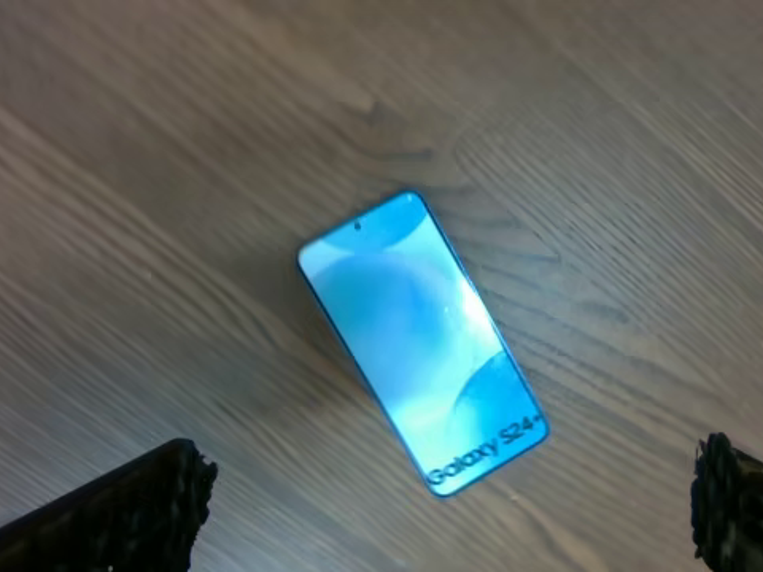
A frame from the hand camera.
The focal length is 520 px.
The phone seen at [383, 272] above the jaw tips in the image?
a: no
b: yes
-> b
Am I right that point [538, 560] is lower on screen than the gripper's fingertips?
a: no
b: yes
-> b
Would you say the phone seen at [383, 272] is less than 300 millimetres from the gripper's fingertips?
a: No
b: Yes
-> b
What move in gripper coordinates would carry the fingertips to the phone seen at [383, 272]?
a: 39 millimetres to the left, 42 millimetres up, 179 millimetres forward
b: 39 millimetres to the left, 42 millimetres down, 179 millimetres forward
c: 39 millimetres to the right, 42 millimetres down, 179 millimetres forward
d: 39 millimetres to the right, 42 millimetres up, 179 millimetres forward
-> b
